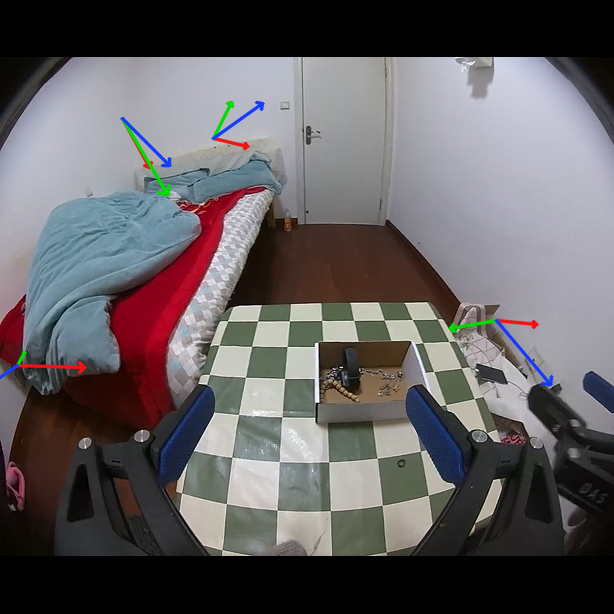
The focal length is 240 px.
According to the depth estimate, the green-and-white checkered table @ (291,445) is 32.4 centimetres from the camera.
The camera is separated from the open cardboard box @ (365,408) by 31.8 centimetres.
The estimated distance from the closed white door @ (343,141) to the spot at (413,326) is 202.2 centimetres.
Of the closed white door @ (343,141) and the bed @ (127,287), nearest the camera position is the bed.
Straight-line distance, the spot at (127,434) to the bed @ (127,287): 62.4 centimetres.
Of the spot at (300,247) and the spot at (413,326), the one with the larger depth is the spot at (300,247).
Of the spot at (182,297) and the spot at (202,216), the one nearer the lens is the spot at (182,297).
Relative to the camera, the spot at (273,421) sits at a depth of 35.5 centimetres.
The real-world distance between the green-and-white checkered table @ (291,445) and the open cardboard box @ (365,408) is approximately 12.6 centimetres.
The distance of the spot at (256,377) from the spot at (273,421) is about 9.7 centimetres.
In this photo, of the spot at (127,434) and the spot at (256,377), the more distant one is the spot at (127,434).
